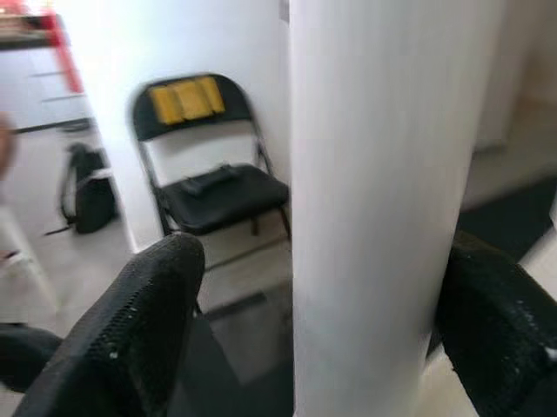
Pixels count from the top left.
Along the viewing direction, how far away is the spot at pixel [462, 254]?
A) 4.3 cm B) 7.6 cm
B) 7.6 cm
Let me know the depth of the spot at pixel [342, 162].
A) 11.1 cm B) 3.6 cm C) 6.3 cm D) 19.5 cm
C) 6.3 cm
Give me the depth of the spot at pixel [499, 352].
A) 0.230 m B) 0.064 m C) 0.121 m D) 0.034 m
B) 0.064 m
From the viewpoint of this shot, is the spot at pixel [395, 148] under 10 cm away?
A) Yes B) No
A) Yes
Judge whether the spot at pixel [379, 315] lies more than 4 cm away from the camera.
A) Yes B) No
A) Yes
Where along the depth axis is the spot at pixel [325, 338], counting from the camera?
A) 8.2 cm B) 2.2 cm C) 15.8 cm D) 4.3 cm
A) 8.2 cm
